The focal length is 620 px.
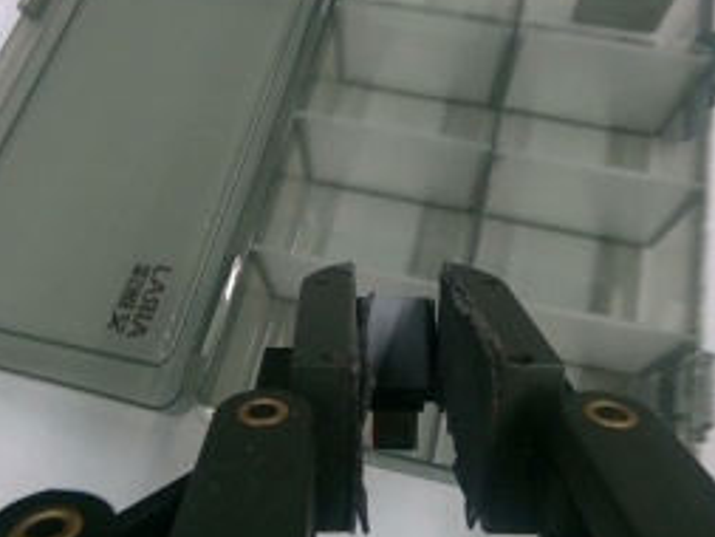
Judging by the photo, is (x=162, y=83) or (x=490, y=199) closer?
(x=490, y=199)

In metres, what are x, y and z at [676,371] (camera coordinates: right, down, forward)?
(0.088, 0.029, 0.170)

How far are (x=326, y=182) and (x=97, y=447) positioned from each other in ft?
0.40

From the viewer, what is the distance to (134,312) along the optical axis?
0.20 m

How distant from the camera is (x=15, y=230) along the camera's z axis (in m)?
0.23

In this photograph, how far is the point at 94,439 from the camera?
203mm

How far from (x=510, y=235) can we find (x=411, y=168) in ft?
0.15

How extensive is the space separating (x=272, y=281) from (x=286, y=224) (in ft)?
0.11

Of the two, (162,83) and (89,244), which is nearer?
(89,244)

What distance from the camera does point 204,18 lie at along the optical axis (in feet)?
0.87

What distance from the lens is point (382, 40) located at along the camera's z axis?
0.23m

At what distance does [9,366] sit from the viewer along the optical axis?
0.20 m

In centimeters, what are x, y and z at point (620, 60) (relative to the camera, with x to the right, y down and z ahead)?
(8.9, -7.0, 20.9)

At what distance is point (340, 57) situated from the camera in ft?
0.79

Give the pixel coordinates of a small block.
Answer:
[397,349]

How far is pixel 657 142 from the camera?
0.783 feet

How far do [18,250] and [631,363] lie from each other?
0.714 ft

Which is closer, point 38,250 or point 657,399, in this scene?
point 657,399
